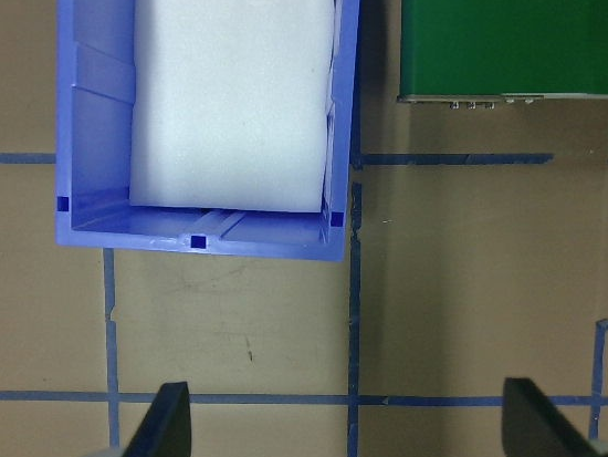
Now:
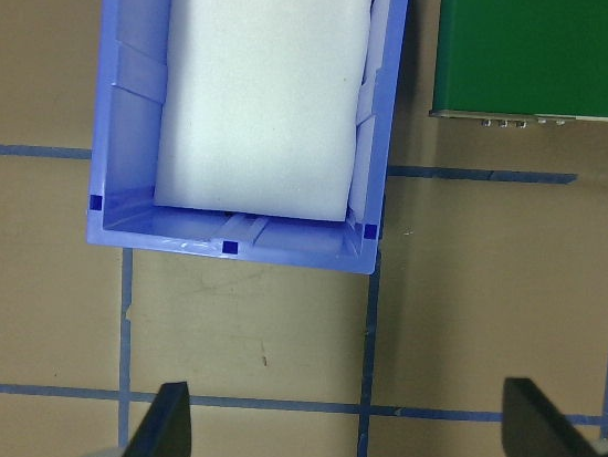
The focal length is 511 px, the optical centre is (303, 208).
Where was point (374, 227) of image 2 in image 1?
[340, 214]
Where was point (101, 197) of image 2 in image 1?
[67, 198]
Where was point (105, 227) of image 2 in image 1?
[74, 228]
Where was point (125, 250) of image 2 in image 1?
[106, 251]
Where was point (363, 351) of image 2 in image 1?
[348, 341]
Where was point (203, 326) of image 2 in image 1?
[188, 324]
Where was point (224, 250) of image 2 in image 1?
[192, 245]
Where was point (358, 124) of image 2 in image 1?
[327, 114]
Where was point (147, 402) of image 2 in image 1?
[136, 402]
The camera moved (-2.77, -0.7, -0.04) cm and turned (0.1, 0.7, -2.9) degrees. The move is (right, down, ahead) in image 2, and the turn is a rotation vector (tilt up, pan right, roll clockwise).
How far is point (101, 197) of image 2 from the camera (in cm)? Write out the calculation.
Match in image 1: (67, 198)
Lens distortion: small
Corrected for the turn = (67, 198) rotated by (-0.1, -0.7, 2.9) degrees = (60, 187)
Parallax in x = 60 − 101 = -41 px
Pixels from centre = 60 − 303 = -243 px
Depth = (focal length × move right − pixels from centre × move ahead) ÷ parallax = (511 × (-2.77) − (-243) × (-0.04)) ÷ (-41) = (-1415.47 − 9.72) ÷ (-41) = -1425.19 ÷ (-41) = 34.8 cm
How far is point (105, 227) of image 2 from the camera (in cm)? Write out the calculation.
Match in image 1: (74, 228)
Lens distortion: small
Corrected for the turn = (74, 228) rotated by (-0.1, -0.7, 2.9) degrees = (66, 217)
Parallax in x = 66 − 105 = -39 px
Pixels from centre = 66 − 303 = -237 px
Depth = (focal length × move right − pixels from centre × move ahead) ÷ parallax = (511 × (-2.77) − (-237) × (-0.04)) ÷ (-39) = (-1415.47 − 9.48) ÷ (-39) = -1424.95 ÷ (-39) = 36.5 cm
